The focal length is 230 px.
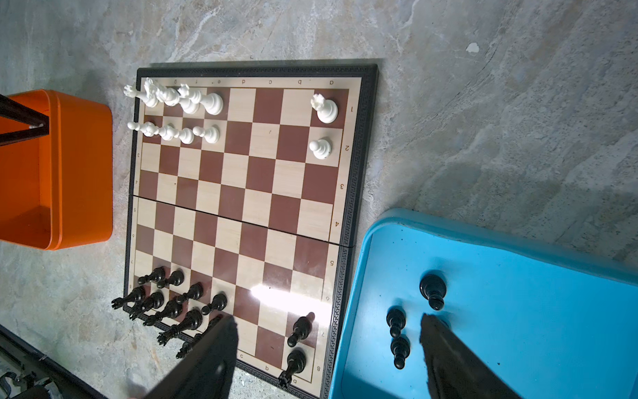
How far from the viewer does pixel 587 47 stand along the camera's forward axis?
0.486 feet

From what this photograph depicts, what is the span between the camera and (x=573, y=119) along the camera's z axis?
0.153m

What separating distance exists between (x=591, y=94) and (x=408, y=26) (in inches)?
5.31

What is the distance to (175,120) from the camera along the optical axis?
268mm

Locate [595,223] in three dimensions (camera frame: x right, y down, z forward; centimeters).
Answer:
(18.8, 1.5, 15.1)

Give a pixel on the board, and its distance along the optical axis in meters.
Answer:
(238, 192), 0.240 meters

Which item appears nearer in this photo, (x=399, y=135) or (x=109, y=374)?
(x=399, y=135)

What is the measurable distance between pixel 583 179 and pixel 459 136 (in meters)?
0.083

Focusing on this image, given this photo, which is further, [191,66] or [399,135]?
[191,66]

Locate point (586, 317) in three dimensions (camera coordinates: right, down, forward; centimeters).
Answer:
(18.3, 7.5, 15.3)

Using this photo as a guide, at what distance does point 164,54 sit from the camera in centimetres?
29.3

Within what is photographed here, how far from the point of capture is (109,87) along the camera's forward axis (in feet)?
1.098

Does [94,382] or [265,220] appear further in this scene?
[94,382]

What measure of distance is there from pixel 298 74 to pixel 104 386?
49.9 centimetres

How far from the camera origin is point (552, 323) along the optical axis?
0.525 feet

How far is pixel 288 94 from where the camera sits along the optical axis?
0.709ft

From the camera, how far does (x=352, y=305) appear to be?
0.565ft

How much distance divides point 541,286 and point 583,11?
0.588 ft
